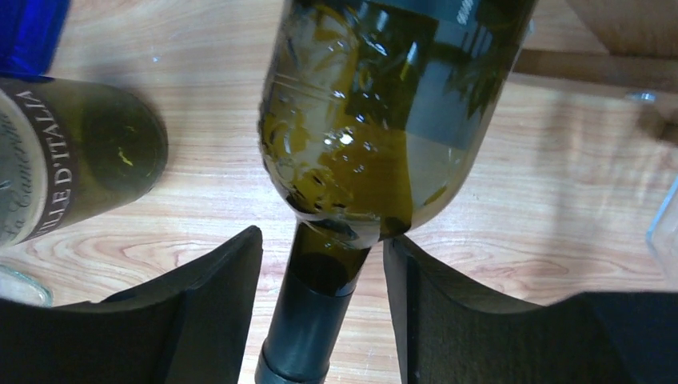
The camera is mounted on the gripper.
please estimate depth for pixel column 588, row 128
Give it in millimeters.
184 millimeters.
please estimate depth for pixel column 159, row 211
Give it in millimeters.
228 millimeters.
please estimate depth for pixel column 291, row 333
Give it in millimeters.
129 millimeters.
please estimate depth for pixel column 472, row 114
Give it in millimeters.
92 millimeters.
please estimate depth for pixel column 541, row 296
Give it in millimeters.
207 millimeters.
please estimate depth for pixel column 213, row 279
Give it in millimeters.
89 millimeters.
